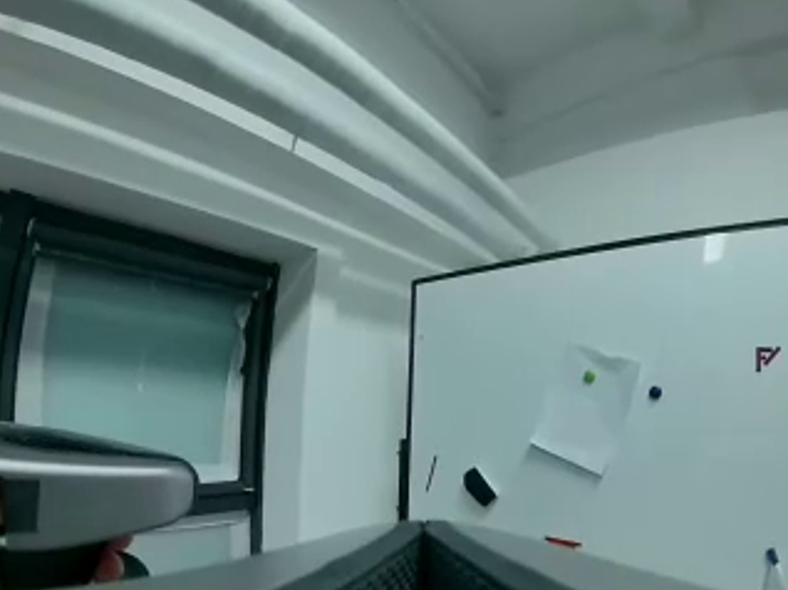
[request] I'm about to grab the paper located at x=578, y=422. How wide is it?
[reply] 0.21 metres
